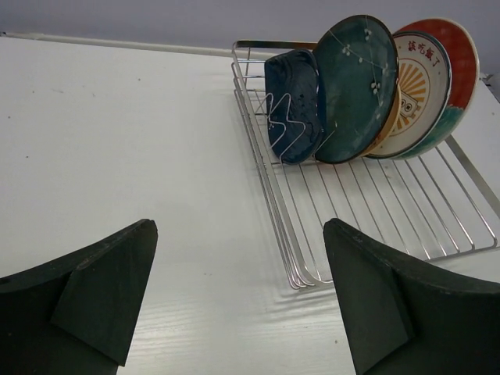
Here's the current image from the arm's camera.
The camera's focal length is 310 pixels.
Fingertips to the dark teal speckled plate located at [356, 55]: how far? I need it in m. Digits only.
0.38
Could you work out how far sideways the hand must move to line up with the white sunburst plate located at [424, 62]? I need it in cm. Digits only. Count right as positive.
26
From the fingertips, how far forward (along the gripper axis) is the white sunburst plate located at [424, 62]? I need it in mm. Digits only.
343
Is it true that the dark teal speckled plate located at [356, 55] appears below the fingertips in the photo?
no
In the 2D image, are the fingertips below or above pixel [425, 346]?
above
